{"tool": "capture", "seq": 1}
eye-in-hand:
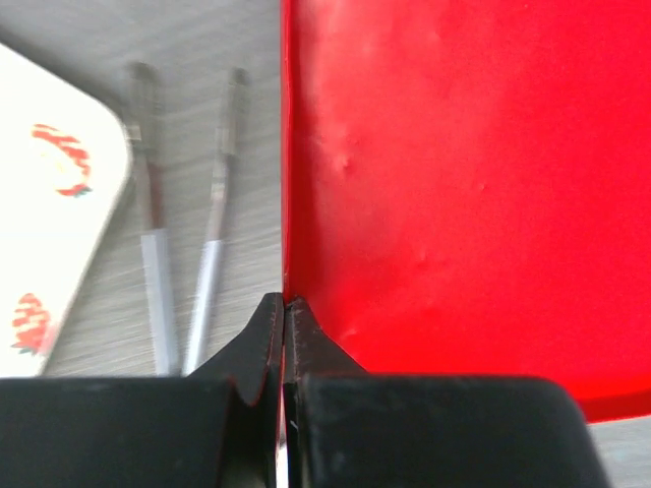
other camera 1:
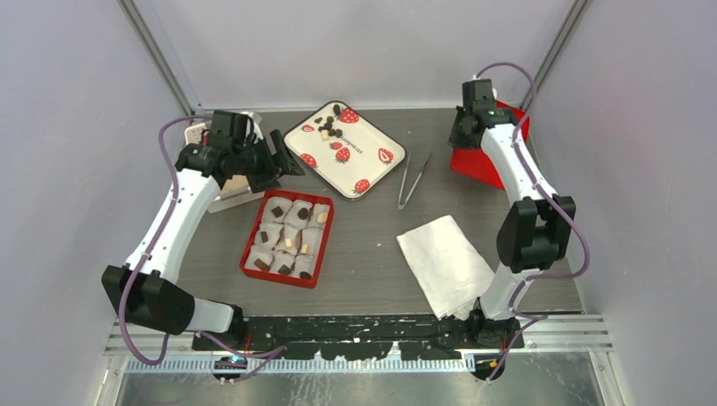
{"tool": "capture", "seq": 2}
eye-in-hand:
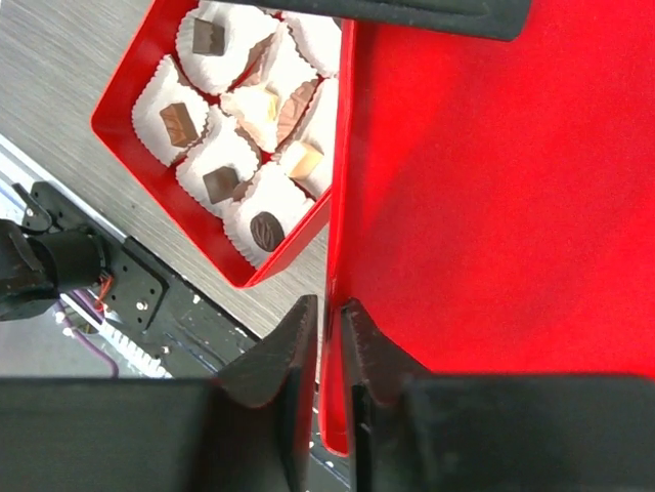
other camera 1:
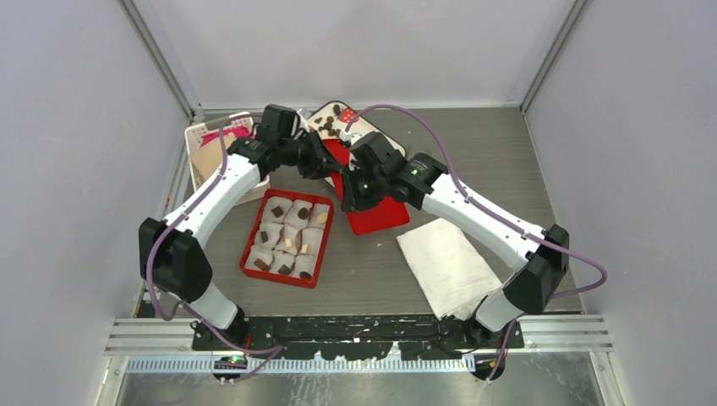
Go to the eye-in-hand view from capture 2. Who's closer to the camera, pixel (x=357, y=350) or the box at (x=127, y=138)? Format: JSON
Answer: {"answer": "pixel (x=357, y=350)"}
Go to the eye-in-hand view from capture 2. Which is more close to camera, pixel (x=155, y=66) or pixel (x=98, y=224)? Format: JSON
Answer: {"answer": "pixel (x=155, y=66)"}
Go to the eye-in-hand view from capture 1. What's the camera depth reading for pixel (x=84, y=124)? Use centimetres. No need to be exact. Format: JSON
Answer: {"answer_cm": 30}
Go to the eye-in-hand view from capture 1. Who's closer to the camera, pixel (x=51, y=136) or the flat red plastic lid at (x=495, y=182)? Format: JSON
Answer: {"answer": "flat red plastic lid at (x=495, y=182)"}
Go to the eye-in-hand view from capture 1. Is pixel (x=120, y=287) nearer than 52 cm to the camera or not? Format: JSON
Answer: {"answer": true}
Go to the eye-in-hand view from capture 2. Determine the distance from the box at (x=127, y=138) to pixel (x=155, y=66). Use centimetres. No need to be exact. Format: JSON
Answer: {"answer_cm": 7}
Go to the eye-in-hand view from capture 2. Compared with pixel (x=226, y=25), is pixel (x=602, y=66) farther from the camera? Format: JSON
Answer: {"answer": false}
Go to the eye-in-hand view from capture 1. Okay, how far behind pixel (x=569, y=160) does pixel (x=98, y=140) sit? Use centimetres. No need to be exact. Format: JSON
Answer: {"answer_cm": 15}
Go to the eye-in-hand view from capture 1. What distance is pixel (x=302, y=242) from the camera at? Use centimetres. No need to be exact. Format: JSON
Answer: {"answer_cm": 14}
